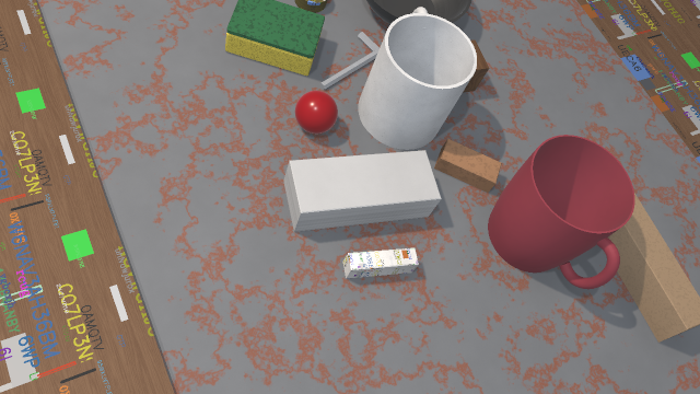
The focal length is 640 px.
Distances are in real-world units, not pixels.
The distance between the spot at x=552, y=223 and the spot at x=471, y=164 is 12.2cm.
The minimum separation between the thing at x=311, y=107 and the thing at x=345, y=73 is 2.6cm.
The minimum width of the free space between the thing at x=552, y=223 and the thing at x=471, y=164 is 1.2cm.
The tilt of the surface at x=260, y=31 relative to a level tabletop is 0°.
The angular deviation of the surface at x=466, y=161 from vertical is 89°.
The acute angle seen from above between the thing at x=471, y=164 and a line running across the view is 21°.
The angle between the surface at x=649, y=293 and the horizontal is 90°.
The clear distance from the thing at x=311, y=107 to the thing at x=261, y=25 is 3.7cm.
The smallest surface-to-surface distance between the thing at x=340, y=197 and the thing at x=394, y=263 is 3.3cm.
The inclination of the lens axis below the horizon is 58°.
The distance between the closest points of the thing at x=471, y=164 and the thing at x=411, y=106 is 1.2cm.
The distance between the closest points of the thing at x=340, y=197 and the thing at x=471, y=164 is 2.1cm.
